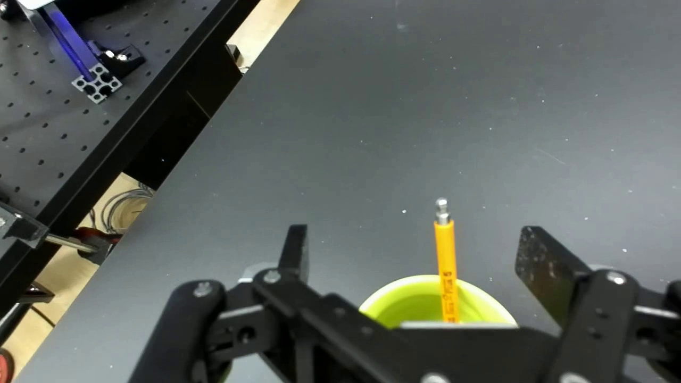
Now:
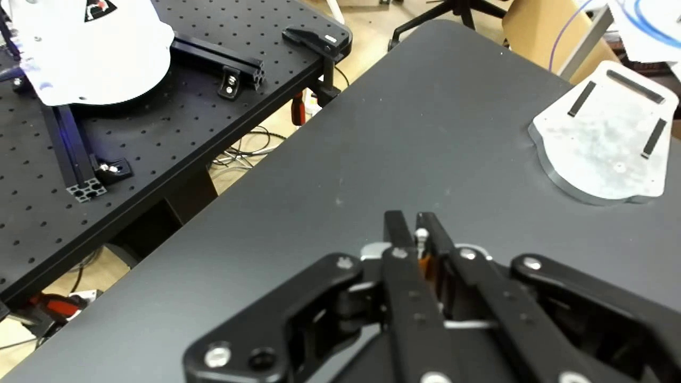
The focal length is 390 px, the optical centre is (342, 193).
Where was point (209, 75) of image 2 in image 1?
out of view
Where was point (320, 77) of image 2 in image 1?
out of view
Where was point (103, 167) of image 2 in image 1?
[108, 53]
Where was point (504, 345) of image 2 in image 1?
on the gripper
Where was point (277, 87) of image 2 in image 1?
out of view
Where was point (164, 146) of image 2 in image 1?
[173, 22]
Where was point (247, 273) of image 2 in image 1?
[309, 135]
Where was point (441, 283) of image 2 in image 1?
on the gripper
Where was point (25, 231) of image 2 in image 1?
[47, 148]
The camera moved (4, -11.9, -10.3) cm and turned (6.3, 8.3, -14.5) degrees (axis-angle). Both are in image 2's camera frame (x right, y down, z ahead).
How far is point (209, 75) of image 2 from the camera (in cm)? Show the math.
Same point in image 1: out of view, so can't triangulate
Estimated depth: about 56.5 cm
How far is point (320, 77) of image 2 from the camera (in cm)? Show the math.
Same point in image 1: out of view, so can't triangulate
Estimated depth: about 62.7 cm
